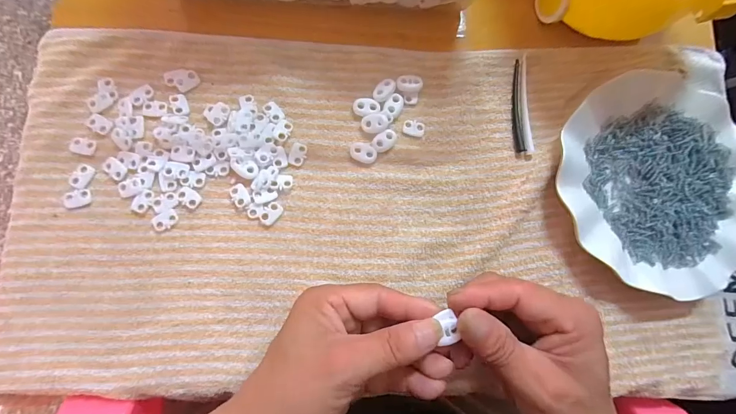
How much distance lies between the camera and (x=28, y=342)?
25.3 centimetres

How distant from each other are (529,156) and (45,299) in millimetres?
389

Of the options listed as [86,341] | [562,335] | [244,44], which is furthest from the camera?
[244,44]

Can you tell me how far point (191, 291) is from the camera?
0.877ft

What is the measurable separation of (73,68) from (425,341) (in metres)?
0.327

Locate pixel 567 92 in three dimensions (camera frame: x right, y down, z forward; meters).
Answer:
(0.178, -0.102, 0.323)

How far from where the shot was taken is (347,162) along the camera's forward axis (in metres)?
0.295

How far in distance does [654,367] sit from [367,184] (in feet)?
0.915

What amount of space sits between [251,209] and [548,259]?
0.799ft

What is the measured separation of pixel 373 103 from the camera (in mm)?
299

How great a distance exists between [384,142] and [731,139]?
11.87 inches

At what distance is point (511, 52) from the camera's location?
1.060ft

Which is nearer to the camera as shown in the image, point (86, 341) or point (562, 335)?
point (562, 335)

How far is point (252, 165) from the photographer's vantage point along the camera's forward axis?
27.9 cm

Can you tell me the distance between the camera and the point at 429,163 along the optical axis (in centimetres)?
30.3

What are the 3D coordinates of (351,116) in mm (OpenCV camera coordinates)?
(-14, -76, 301)

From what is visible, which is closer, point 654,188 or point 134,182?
point 134,182

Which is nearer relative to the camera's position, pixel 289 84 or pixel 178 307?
pixel 178 307

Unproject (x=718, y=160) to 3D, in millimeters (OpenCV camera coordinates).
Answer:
(303, -40, 314)

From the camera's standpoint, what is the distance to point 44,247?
0.853 feet

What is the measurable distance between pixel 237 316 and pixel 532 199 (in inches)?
9.93

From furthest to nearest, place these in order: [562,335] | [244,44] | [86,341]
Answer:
[244,44] > [86,341] > [562,335]

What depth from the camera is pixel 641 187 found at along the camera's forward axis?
312 millimetres
